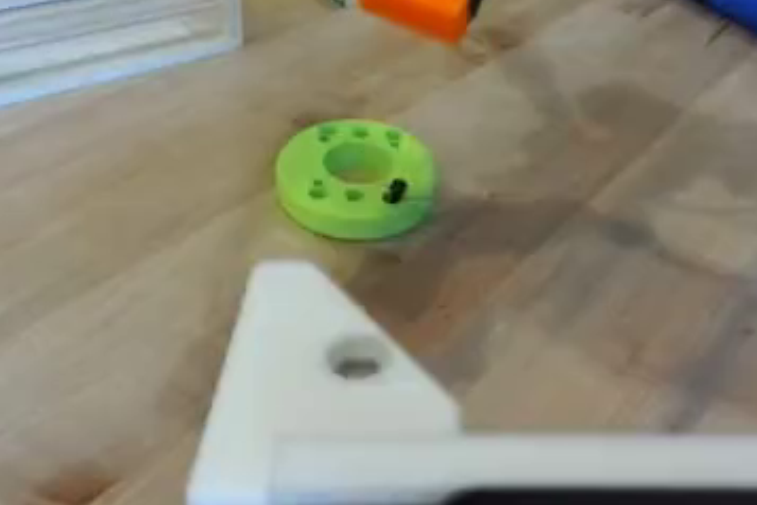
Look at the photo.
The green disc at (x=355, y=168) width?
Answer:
Roughly 8.5 cm.
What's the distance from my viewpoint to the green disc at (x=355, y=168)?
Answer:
It's 44.8 cm away.
